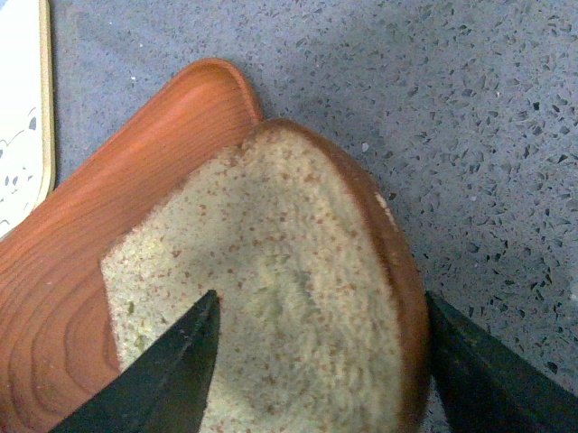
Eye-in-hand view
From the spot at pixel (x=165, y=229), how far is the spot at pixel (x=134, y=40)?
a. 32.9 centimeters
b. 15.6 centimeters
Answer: b. 15.6 centimeters
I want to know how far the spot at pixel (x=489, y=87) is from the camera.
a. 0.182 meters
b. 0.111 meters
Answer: b. 0.111 meters
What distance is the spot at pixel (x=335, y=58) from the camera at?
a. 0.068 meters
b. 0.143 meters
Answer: b. 0.143 meters
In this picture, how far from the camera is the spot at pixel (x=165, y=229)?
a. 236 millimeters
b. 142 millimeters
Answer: b. 142 millimeters
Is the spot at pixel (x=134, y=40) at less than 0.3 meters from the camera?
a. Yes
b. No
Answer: a. Yes
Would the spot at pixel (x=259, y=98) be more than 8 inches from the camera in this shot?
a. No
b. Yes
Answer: a. No
